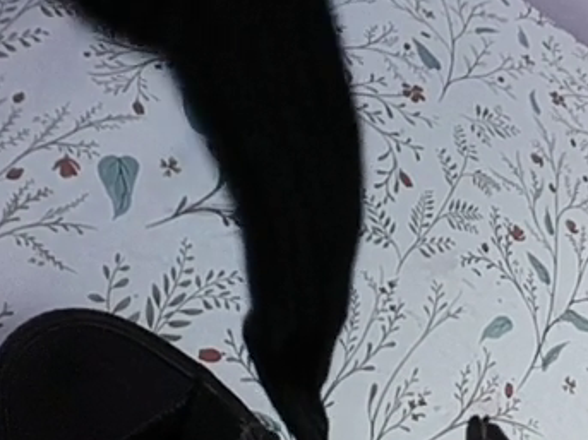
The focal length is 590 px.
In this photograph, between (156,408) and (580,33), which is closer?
(156,408)

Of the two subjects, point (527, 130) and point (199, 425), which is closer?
point (199, 425)

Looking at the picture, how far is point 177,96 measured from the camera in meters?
0.30

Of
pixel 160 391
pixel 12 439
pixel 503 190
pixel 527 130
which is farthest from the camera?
pixel 527 130

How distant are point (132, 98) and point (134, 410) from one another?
171mm

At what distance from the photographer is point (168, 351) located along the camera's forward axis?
18.9cm

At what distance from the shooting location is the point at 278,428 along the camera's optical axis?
22.7 centimetres

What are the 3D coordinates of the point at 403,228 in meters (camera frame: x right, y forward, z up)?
(0.058, 0.308, -0.005)

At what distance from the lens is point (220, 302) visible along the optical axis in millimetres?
248

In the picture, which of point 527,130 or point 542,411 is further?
point 527,130

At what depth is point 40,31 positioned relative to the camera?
0.29m

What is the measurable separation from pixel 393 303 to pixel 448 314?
0.03m

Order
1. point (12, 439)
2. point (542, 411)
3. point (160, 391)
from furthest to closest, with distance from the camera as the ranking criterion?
point (542, 411), point (160, 391), point (12, 439)

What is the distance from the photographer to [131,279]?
23.8 centimetres

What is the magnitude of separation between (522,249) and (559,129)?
0.482 ft

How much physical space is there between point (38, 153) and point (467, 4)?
1.284 ft

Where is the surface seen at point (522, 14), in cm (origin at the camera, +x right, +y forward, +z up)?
(22.3, 51.8, 20.1)

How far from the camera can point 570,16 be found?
564mm

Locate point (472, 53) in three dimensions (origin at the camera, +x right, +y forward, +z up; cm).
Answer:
(14.1, 43.5, 13.2)

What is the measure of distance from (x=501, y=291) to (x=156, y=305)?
0.18 metres

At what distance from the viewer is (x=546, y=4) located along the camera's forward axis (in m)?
0.56

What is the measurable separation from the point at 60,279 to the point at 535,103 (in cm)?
37.3

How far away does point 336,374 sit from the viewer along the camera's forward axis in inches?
9.79
